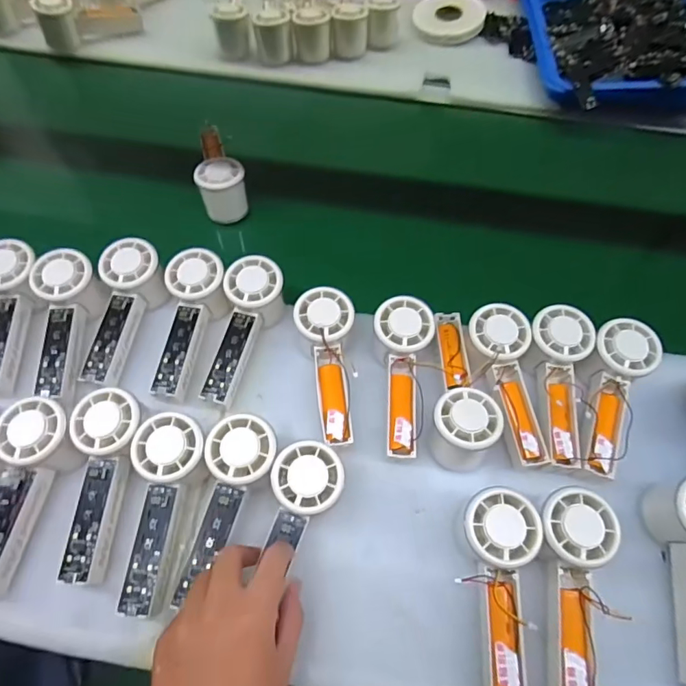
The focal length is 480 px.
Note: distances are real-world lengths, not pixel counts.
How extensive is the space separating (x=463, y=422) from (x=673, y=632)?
0.227m

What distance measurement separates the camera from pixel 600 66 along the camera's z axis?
689 mm

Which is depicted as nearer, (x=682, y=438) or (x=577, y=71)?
(x=682, y=438)

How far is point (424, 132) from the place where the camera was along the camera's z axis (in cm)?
76.7

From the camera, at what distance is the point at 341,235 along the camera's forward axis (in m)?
0.878

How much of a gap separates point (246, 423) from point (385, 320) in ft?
0.524

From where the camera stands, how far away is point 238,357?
0.459 m

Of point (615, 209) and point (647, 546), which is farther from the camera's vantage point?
point (615, 209)

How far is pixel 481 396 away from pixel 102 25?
0.827m

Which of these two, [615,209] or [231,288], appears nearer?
[231,288]

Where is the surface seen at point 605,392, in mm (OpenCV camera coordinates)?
(241, 45, 439)

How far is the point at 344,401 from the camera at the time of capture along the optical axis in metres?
0.446

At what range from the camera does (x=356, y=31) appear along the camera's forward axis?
74.1cm

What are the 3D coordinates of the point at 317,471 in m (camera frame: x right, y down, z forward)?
(-0.020, 0.102, 0.381)

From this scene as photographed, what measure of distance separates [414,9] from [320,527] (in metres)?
0.835

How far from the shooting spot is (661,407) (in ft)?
1.527

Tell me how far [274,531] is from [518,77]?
737 mm

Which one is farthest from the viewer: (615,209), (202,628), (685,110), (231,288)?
(615,209)

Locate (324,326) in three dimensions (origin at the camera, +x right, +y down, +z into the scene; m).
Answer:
(-0.017, -0.016, 0.446)

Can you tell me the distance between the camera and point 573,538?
1.190 ft

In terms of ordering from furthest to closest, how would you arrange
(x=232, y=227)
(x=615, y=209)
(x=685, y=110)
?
(x=615, y=209)
(x=685, y=110)
(x=232, y=227)

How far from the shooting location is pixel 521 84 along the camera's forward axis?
728 millimetres

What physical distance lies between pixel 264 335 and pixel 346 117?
47.6cm
